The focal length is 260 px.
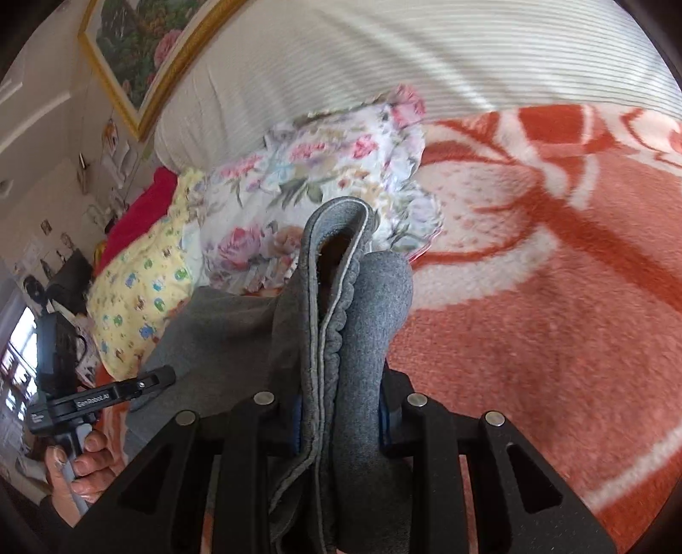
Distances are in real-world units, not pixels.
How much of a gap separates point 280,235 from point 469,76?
358 millimetres

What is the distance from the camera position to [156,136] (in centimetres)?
53.0

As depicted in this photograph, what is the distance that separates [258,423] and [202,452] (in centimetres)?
2.1

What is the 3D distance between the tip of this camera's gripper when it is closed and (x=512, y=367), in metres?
0.124

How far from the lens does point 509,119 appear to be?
257 mm

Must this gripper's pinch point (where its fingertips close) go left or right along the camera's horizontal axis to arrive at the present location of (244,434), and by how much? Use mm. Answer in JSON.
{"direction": "left", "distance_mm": 26}

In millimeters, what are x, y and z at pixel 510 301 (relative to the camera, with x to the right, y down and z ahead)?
(139, 16, 177)

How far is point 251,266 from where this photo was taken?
39.8 centimetres

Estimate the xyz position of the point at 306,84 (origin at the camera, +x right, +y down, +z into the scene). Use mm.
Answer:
(-51, -323, 340)

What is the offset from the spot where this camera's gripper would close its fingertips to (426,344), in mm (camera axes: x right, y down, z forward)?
(70, 13, 67)

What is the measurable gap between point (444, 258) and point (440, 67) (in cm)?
28.3

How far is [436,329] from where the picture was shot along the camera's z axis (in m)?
0.200

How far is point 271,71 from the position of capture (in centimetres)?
33.2

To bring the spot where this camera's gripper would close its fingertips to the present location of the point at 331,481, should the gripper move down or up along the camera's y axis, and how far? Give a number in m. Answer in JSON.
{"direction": "down", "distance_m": 0.027}

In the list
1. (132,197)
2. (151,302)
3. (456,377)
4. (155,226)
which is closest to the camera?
(456,377)

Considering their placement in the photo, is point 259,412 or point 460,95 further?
point 460,95

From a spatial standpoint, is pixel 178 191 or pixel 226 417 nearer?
pixel 226 417

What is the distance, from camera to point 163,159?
1.854 ft

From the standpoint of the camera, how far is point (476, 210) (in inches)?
10.17

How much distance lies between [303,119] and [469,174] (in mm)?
281

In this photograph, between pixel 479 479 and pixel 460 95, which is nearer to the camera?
pixel 479 479

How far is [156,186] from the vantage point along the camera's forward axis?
1.983ft

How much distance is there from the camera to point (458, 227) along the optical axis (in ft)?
0.845

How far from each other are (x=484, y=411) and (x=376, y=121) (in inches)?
14.43

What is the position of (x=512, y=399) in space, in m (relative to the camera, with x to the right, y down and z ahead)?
(0.116, 0.078, 0.134)

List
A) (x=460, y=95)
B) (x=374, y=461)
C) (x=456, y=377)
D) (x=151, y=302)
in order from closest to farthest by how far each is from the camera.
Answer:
1. (x=374, y=461)
2. (x=456, y=377)
3. (x=460, y=95)
4. (x=151, y=302)

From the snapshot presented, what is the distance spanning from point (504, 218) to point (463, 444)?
0.244 meters
